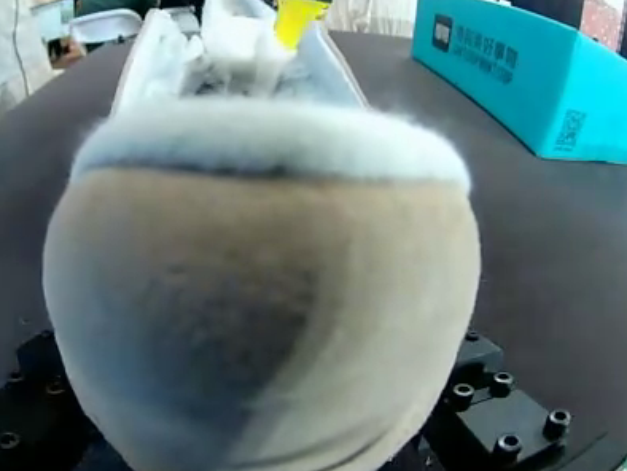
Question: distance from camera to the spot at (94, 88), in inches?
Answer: 13.7 in

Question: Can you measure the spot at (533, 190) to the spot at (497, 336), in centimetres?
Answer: 16.6 cm

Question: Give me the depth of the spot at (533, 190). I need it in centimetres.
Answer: 24.6 cm

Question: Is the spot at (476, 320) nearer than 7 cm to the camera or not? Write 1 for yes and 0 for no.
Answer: 0

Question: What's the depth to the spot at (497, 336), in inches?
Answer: 5.8 in

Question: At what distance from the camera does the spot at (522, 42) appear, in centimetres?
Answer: 27.2 cm

